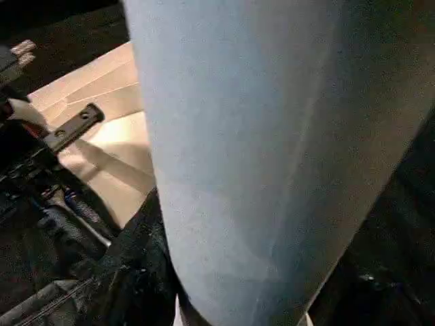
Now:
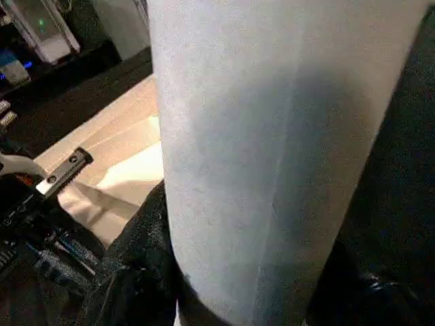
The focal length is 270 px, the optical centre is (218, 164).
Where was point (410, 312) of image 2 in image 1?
on the gripper
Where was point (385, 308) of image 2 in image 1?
on the gripper
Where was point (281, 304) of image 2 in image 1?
out of view
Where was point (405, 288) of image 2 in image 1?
on the gripper
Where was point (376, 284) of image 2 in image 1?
on the gripper
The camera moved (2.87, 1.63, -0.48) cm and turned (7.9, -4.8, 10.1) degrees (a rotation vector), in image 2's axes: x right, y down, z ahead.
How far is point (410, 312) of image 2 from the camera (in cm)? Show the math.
In image 1: it moves with the camera, so can't triangulate
Estimated depth ≈ 5.6 cm
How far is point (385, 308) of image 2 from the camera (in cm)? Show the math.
In image 1: it moves with the camera, so can't triangulate
Estimated depth ≈ 5.9 cm
